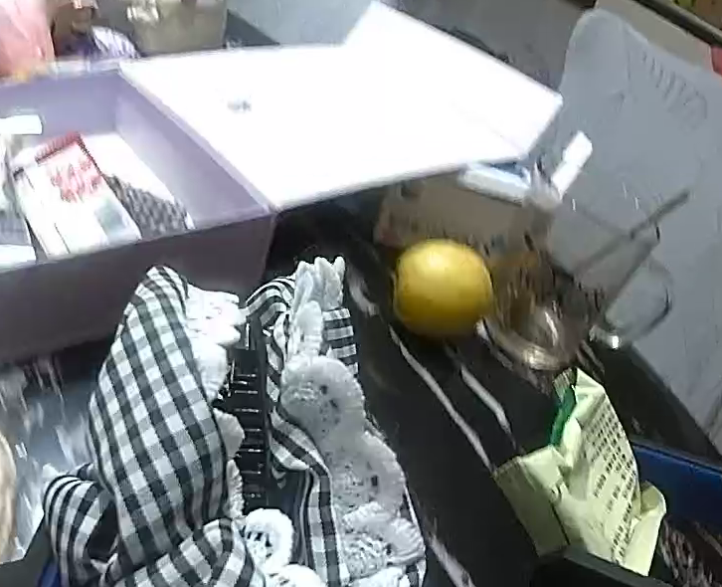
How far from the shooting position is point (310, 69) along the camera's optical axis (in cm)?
48.4

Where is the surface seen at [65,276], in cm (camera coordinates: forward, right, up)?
(25.1, -13.1, 1.0)

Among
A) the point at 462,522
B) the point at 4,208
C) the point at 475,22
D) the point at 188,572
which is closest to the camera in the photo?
the point at 188,572

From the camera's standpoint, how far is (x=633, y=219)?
0.361 m

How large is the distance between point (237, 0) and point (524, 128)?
654 millimetres

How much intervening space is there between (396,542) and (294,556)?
0.055 ft

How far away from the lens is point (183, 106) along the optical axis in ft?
1.256

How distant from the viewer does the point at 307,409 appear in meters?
0.095

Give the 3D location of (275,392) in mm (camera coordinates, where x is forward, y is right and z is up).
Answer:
(96, -13, -16)

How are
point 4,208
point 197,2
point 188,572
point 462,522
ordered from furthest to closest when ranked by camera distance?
point 197,2 > point 4,208 > point 462,522 > point 188,572

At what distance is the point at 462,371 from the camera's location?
1.168ft

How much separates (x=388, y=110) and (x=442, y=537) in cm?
30.4

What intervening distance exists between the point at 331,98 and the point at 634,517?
1.185 feet

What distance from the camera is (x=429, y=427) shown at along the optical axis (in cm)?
31.3

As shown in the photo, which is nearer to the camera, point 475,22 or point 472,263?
point 472,263

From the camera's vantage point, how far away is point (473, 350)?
1.231 feet

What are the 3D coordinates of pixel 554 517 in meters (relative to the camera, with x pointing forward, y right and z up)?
(0.121, 0.044, -0.046)

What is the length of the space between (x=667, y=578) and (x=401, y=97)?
0.388 m

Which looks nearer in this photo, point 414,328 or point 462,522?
point 462,522

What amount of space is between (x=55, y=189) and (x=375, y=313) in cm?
20.8

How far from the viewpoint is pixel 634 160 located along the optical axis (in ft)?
2.222

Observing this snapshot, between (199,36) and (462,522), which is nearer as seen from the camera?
(462,522)

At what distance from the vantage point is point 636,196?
67.3cm
